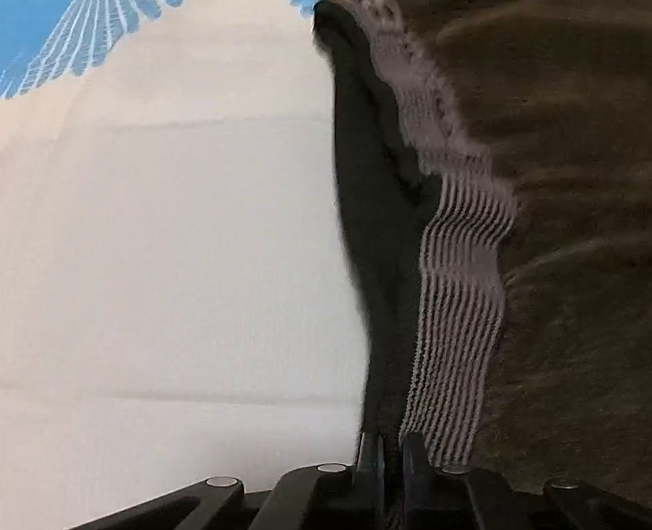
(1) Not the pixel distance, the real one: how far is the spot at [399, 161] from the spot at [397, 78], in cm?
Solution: 5.7
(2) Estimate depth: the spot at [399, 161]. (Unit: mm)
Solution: 214
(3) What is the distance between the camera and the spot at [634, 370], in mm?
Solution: 191
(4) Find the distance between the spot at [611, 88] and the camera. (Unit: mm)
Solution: 255
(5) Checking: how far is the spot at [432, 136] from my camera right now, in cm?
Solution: 22.1
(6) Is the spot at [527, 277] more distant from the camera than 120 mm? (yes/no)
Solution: Yes
